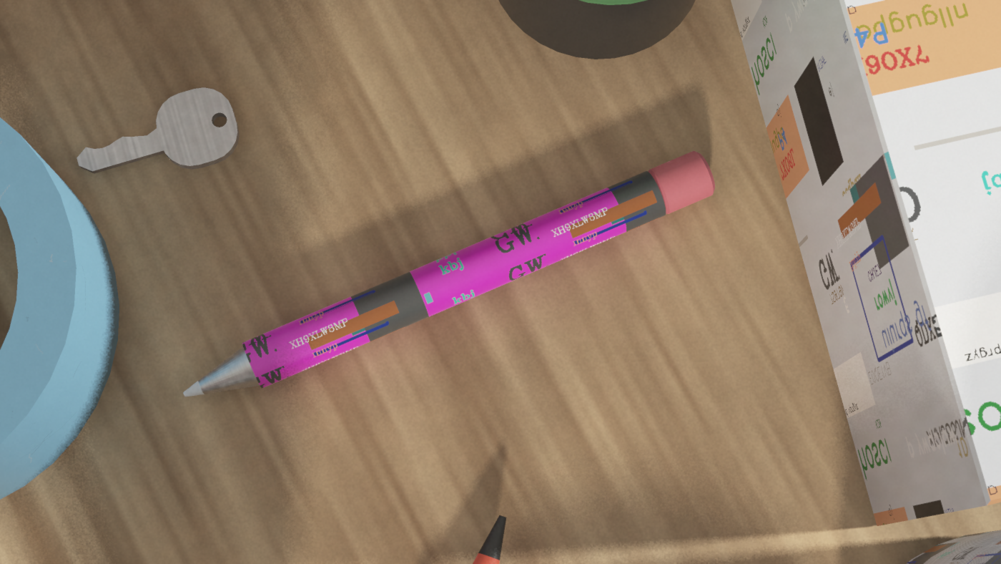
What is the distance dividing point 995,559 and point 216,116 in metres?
0.225

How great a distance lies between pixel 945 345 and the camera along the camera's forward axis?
328 mm

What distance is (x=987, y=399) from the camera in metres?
0.326

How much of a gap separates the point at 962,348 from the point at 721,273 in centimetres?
10.0

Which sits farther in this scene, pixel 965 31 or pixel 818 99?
pixel 818 99

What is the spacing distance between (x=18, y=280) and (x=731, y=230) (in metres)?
0.181

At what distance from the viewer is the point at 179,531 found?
1.322ft

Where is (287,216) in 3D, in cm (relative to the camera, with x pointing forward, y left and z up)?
(42.0, 5.6, 1.7)

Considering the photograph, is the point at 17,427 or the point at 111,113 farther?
the point at 111,113

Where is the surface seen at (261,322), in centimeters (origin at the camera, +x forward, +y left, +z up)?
(41.4, 6.2, -1.0)

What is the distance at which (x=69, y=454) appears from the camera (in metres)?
0.406

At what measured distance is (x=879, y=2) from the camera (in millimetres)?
343

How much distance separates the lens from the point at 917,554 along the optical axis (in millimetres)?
407

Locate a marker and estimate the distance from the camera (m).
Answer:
(462, 275), 0.405 m

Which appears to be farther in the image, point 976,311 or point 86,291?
point 86,291

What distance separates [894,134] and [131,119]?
20.2 cm

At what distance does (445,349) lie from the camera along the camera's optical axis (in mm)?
414

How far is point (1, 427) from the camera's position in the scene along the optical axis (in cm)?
35.9
